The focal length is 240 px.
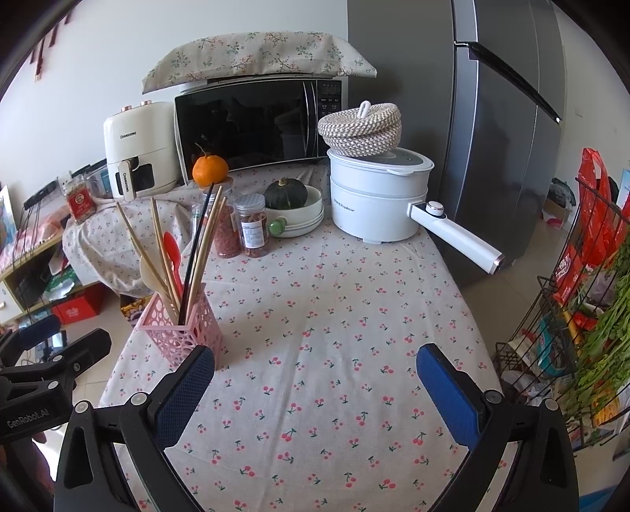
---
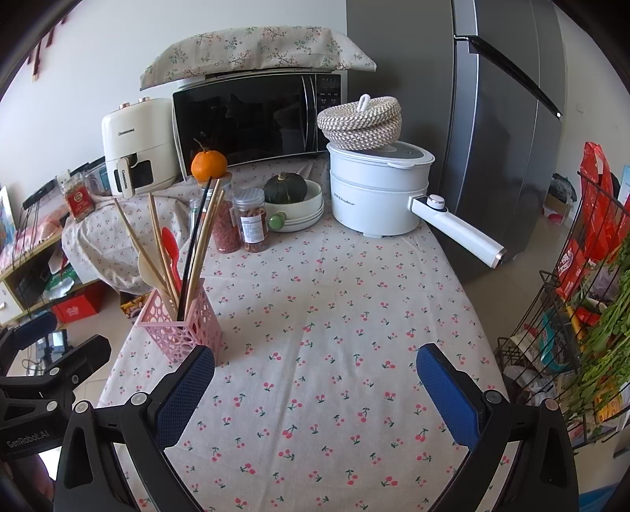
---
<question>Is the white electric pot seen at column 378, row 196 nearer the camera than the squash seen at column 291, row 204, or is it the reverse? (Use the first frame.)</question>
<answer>The white electric pot.</answer>
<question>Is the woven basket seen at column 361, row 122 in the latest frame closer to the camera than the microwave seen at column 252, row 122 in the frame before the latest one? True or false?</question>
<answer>True.</answer>
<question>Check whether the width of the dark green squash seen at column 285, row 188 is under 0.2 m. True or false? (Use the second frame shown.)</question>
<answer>True.</answer>
